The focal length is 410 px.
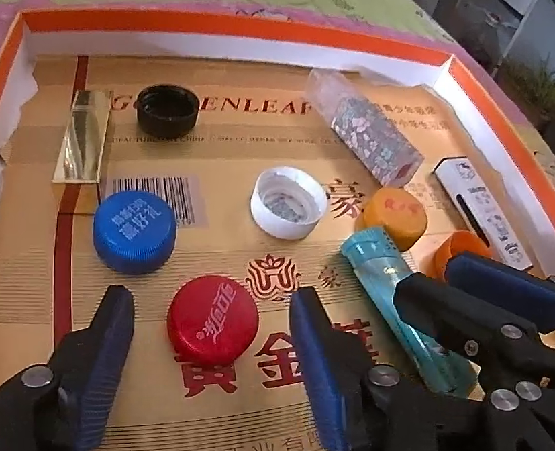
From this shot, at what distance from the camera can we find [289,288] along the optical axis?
15.8 cm

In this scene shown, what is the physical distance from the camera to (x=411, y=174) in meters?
0.206

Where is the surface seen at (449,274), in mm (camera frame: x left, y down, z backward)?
(-72, 21, -161)

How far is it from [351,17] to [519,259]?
267 millimetres

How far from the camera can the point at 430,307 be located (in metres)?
0.132

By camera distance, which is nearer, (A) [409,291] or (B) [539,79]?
(A) [409,291]

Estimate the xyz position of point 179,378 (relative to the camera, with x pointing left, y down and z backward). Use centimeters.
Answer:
(3.1, 5.1, -12.7)

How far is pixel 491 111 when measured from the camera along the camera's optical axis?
254mm

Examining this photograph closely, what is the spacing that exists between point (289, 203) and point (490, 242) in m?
0.114

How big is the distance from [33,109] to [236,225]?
116 mm

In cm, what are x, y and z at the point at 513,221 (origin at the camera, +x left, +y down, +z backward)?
(-15.0, 0.1, -23.2)

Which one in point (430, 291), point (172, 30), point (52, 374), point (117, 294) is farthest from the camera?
point (172, 30)

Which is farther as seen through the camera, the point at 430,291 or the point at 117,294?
the point at 430,291

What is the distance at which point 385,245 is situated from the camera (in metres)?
0.166

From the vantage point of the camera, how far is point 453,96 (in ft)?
0.931

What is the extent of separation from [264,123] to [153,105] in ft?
0.194

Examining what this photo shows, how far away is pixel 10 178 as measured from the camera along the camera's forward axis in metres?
0.142

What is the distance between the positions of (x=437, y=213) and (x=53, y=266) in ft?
0.603

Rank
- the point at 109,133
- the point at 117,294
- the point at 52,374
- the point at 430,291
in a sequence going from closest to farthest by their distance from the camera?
the point at 52,374, the point at 117,294, the point at 430,291, the point at 109,133

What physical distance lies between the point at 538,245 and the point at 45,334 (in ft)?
0.864

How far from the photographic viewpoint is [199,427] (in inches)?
4.73

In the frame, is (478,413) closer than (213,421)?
Yes

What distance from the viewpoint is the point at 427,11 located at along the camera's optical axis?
2066 millimetres
